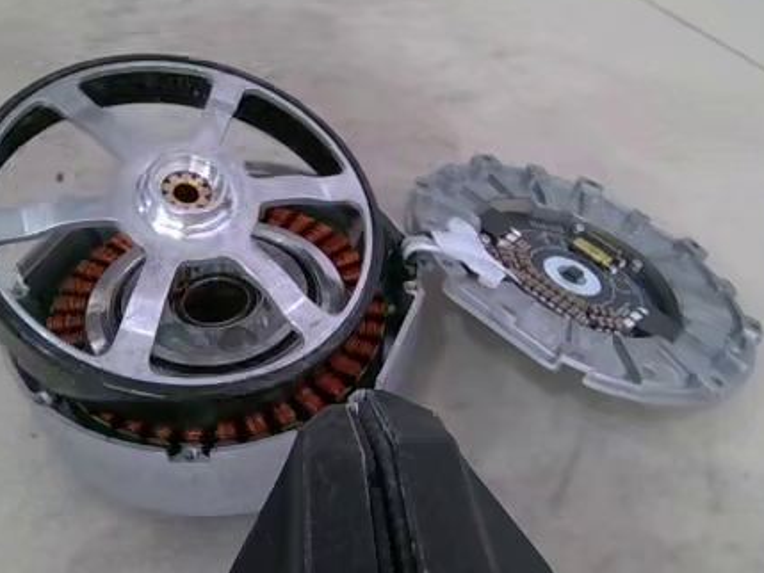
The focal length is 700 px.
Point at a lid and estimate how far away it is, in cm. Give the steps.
Pixel: (565, 271)
Edges: (418, 184), (744, 378)
Size in the image = √((744 − 418)² + (378 − 184)²) = 379 px
Actual size ≈ 8.6 cm
Depth = focal length × actual size ÷ size in the image = 700 × 8.6 ÷ 379 = 15.9 cm
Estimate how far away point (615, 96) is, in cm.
24.4
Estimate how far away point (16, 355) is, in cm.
12.0
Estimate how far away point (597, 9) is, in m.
0.291
